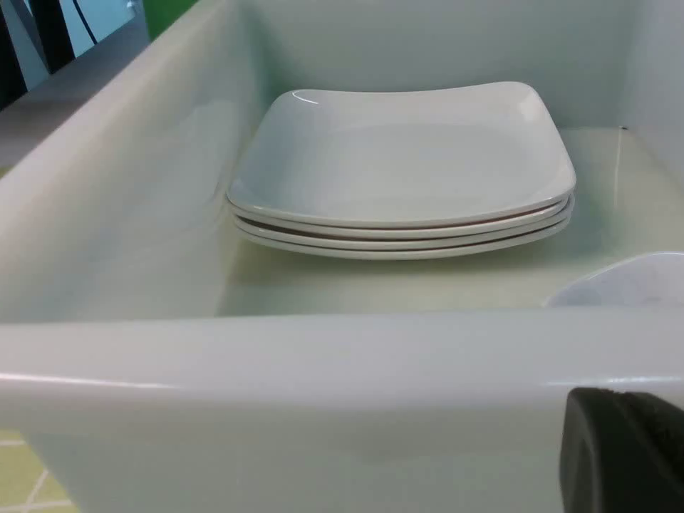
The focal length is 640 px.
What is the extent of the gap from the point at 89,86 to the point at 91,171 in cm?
63.6

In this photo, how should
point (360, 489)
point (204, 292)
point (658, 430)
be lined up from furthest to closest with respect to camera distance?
point (204, 292) → point (360, 489) → point (658, 430)

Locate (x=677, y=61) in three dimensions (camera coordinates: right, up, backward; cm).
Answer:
(26.6, 15.5, -50.2)

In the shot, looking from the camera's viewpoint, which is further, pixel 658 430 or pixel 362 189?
pixel 362 189

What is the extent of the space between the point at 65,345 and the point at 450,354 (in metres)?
0.096

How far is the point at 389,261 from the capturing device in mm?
436

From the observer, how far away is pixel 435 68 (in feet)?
1.936

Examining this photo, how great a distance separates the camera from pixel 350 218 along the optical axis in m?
0.405

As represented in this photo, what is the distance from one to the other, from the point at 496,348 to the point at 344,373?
3.7 cm

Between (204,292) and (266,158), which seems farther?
(266,158)

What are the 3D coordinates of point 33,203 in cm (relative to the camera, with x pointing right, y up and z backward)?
(-11.2, 1.9, -24.3)

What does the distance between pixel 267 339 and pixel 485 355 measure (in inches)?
2.08

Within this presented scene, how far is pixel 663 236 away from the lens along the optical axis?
43.9 cm

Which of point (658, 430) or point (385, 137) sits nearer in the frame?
point (658, 430)

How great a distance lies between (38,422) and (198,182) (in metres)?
0.262

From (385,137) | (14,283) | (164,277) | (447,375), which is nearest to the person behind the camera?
(447,375)

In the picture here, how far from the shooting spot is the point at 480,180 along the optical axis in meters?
0.465

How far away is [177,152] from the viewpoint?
37.7cm

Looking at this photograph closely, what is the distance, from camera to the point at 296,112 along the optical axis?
1.853ft

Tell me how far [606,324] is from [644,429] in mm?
64

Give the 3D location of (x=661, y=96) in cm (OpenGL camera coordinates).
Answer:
(26.7, 13.4, -52.9)

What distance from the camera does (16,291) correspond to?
22.3cm

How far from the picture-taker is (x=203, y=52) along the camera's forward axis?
1.458 ft
